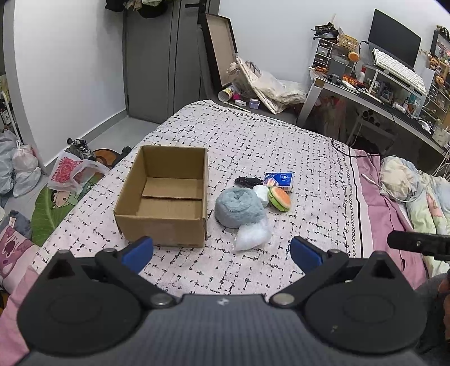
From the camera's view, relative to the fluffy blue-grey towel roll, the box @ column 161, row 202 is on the left.
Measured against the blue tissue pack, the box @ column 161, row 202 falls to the left in the image.
